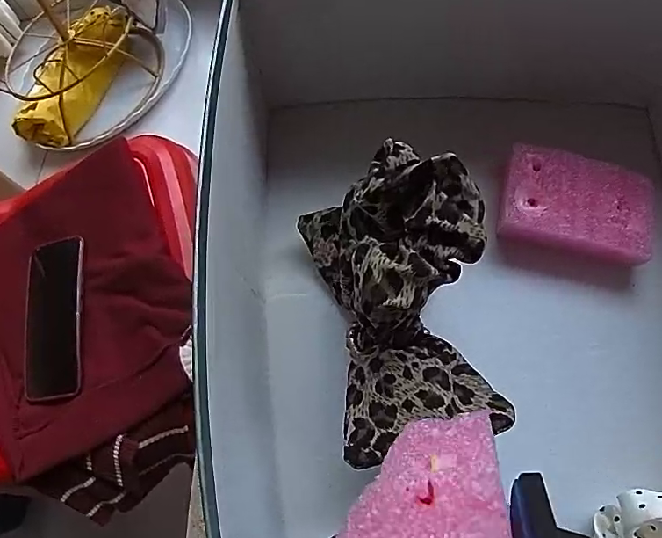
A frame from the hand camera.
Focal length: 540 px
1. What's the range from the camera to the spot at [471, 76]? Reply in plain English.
It's roughly 23.5 centimetres from the lens.
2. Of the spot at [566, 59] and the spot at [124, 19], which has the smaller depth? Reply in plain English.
The spot at [566, 59].
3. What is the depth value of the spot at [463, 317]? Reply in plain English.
It's about 22.2 centimetres away.
